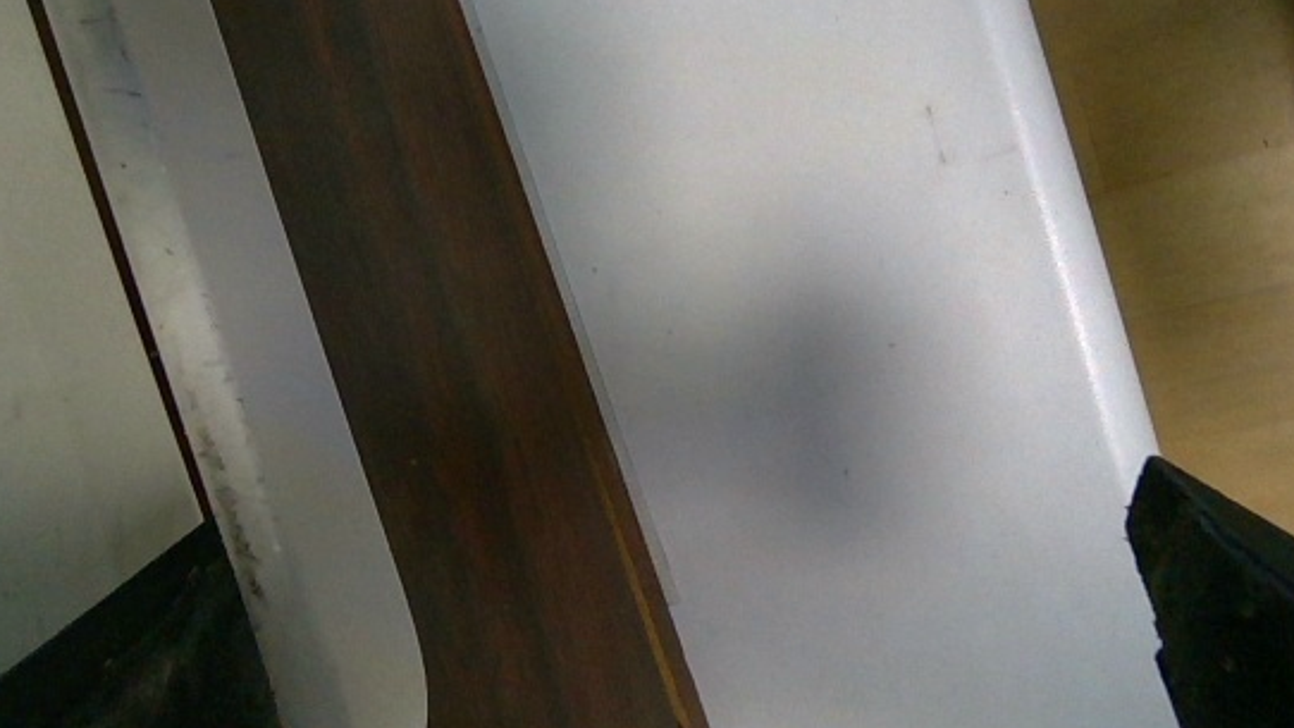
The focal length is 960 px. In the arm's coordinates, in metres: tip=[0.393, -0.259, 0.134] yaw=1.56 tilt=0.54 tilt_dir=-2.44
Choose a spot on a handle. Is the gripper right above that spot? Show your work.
Handle: pixel (235, 342)
Where the gripper would land: (882, 318)
Offset right in the picture ≈ -0.036 m
Offset up in the picture ≈ 0.018 m (measured parallel to the ground, though from here the point appears below the landing spot)
Picture right, in the arm's axes = (cos(yaw), sin(yaw)) = (cos(1.56), sin(1.56)) = (0.011, 1.000)
Picture up, in the arm's axes = (-sin(yaw), cos(yaw)) = (-1.000, 0.011)
Move = offset right × picture right + offset up × picture up = -0.036 × (0.011, 1.000) + 0.018 × (-1.000, 0.011) = (-0.018, -0.036) m
Goal = tip + move = (0.393, -0.259) + (-0.018, -0.036) = (0.375, -0.295) m
Distance to move = √((-0.018)² + (-0.036)²) = 0.040 m
Lined up (within 0.02 m)? 0.040 ≥ 0.02, so no
